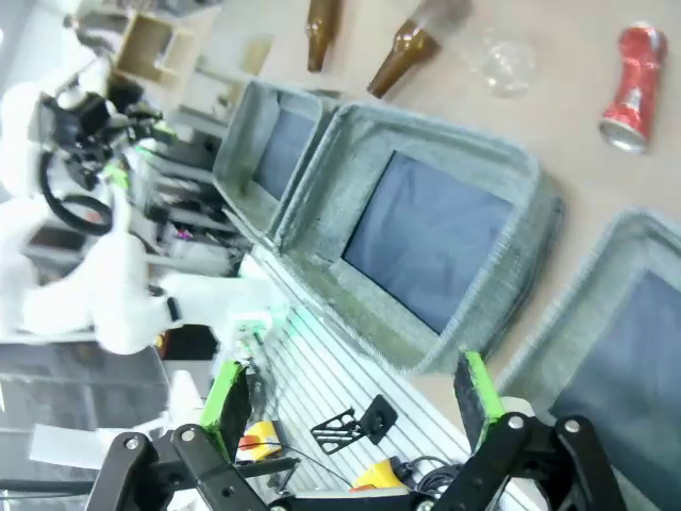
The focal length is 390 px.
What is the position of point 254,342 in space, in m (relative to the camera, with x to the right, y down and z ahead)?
(-0.202, 0.185, 0.877)

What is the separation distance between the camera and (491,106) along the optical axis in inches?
15.86

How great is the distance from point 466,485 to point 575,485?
0.03 meters

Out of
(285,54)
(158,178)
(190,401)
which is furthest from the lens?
(158,178)

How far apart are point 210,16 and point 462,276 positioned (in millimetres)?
2269

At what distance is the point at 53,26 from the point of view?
9.366 feet

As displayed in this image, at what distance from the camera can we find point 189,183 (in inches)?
98.41

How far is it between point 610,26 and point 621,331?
0.33m

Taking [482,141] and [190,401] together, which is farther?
[190,401]

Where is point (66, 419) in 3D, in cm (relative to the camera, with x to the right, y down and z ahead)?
(-246.6, 140.8, 263.4)

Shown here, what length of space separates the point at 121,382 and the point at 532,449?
13.854 feet

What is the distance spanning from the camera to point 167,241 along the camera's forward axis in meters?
2.44

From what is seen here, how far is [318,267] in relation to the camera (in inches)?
20.58

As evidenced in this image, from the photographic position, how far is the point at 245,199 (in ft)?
2.45

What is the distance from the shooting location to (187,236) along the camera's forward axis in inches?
96.48

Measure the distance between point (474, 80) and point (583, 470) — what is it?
0.46 metres

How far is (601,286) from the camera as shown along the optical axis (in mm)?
285

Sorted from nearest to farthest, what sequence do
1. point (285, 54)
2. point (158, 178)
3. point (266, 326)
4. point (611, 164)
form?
point (611, 164) < point (285, 54) < point (266, 326) < point (158, 178)

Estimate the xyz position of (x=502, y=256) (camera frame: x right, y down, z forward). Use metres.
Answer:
(0.125, -0.006, 0.280)

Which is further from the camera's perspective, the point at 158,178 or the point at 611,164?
the point at 158,178

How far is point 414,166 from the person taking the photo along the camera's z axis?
18.40 inches

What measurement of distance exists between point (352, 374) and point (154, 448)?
0.64 metres

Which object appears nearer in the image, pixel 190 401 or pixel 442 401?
pixel 442 401
